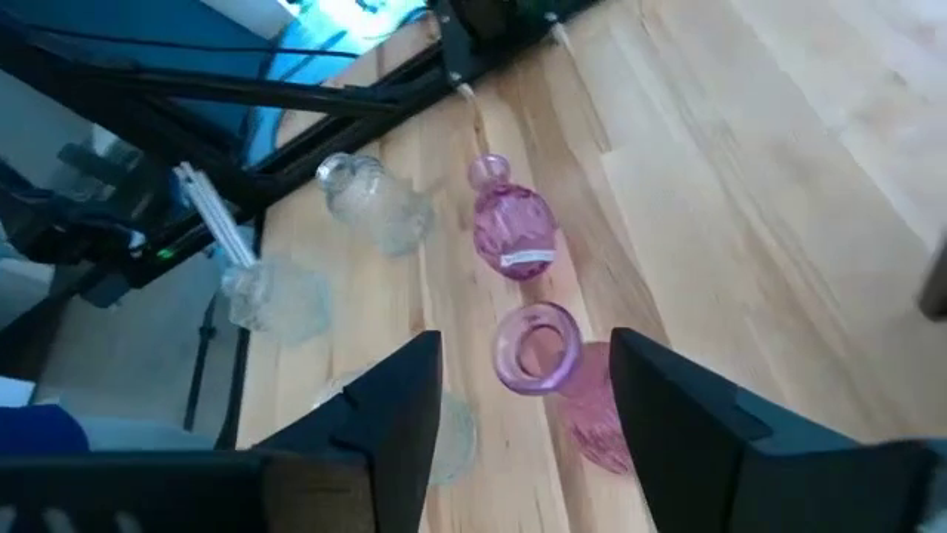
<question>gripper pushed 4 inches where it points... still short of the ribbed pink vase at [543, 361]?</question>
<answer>no</answer>
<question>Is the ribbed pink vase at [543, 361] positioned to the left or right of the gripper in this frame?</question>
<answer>right</answer>
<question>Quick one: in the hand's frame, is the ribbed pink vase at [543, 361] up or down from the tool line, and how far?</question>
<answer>1.4 inches down</answer>
